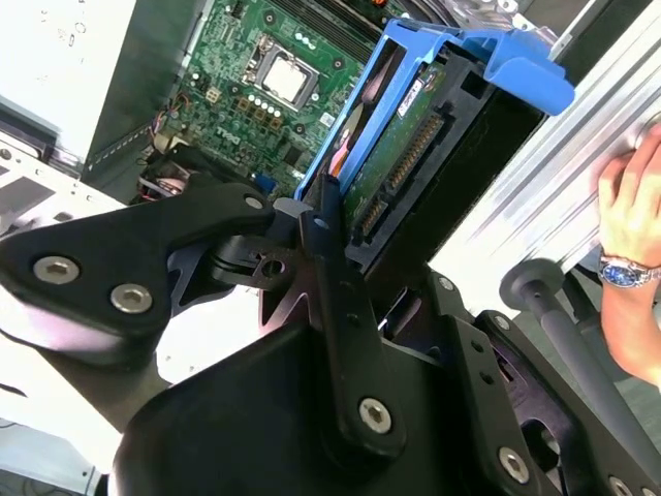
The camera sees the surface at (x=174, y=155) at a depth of 0.36 metres.
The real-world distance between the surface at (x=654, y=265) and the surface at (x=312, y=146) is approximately 0.41 metres.
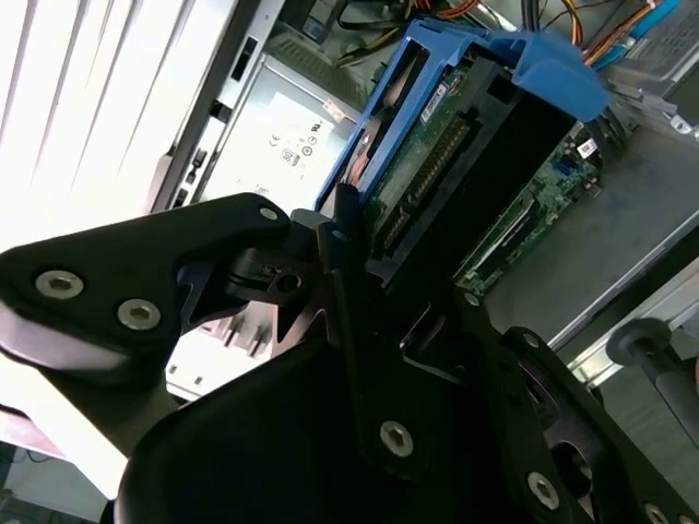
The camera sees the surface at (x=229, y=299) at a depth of 0.11 metres.
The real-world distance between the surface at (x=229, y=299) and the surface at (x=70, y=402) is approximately 0.05 metres.
